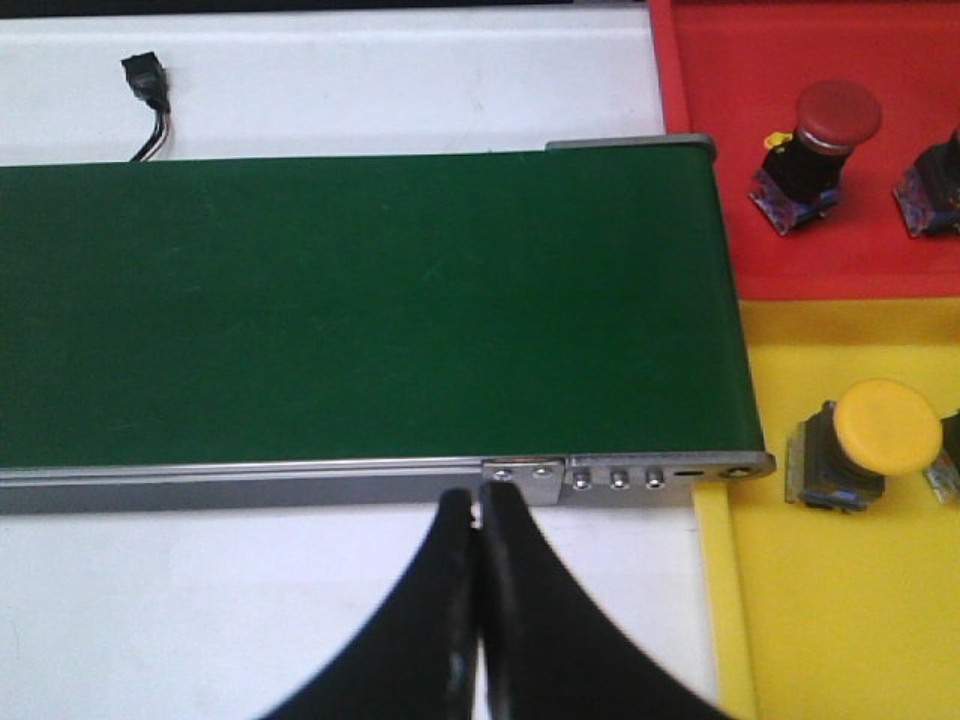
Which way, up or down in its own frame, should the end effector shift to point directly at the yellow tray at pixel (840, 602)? For pointing at the yellow tray at pixel (840, 602), the required vertical shift in the tool frame is down.
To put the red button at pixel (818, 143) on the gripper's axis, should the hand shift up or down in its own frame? To aim directly at the red button at pixel (818, 143), the end effector must shift, in its own frame, up.
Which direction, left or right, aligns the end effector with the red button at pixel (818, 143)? Should be right.
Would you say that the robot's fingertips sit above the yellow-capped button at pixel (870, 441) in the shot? No.
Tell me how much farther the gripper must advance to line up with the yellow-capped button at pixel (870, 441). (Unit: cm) The yellow-capped button at pixel (870, 441) is 14.8 centimetres ahead.
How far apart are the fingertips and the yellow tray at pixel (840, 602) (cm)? My estimate: 27.0 centimetres.
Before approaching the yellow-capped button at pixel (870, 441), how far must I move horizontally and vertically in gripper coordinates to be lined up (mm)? The in-plane displacement from the gripper axis to the yellow-capped button at pixel (870, 441) amounts to 142 millimetres right and 60 millimetres down.
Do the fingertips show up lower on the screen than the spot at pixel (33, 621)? No.
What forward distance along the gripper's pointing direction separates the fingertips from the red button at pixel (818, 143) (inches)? Looks like 10.2 inches.
